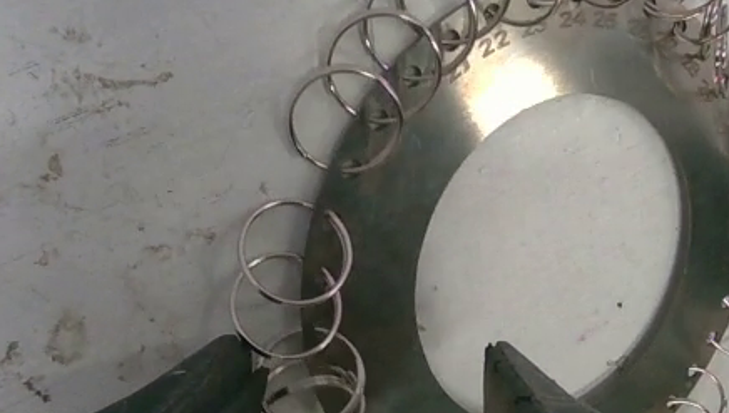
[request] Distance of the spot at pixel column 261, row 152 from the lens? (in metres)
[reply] approx. 0.144 metres
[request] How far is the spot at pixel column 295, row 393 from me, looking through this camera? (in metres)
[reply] approx. 0.160 metres
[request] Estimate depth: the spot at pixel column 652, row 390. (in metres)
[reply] approx. 0.210 metres
